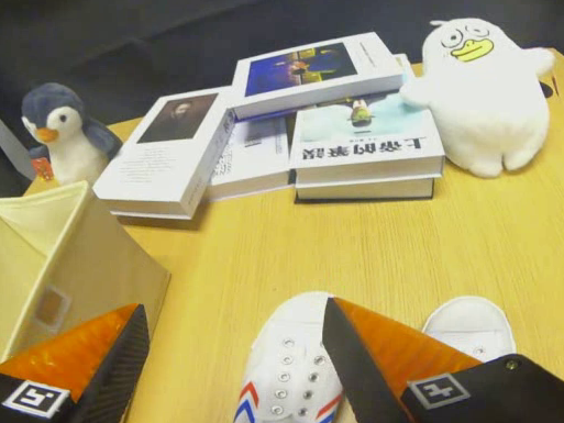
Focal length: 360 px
Q1. how far is it the point at (478,332) to the small penguin plush at (65,135)
Give it in cm.
A1. 58.2 cm

Q2. Which of the point at (87,393) or the white duck plush is the shorter distance from the camera?
A2. The point at (87,393)

Q3. Is it the point at (36,374) or the point at (249,259) that's closer to the camera?
A3. The point at (36,374)

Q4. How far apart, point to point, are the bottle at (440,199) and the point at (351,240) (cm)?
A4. Not in this picture

